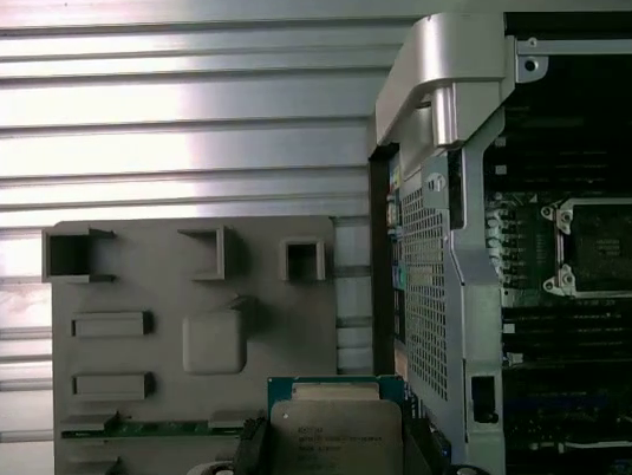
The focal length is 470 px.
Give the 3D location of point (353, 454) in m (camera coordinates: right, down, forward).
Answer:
(0.012, 0.070, 0.149)

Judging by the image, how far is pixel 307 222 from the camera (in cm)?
36.4

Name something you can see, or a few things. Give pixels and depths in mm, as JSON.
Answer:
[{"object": "tray", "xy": [156, 355], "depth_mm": 353}, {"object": "cpu", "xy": [333, 459], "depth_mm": 149}, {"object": "socket", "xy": [607, 246], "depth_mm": 355}]

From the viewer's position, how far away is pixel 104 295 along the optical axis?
0.35 metres

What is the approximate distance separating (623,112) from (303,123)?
0.754 feet

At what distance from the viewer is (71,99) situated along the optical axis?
0.37 meters

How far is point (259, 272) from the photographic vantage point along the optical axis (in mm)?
360

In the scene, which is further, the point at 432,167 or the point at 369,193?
the point at 369,193

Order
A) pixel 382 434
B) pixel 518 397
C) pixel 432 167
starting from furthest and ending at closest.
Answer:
pixel 518 397
pixel 432 167
pixel 382 434

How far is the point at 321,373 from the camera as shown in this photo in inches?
14.08

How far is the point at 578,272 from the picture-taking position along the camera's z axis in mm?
352

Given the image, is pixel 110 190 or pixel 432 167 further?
pixel 110 190

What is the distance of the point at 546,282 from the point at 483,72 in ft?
0.68

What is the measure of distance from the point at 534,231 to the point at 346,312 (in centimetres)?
15.5

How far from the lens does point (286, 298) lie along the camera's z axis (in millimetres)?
359

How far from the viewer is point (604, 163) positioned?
358 mm

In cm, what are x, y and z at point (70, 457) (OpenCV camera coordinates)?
(-18.7, 16.8, 34.4)

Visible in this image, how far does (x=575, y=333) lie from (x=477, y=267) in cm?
20.0
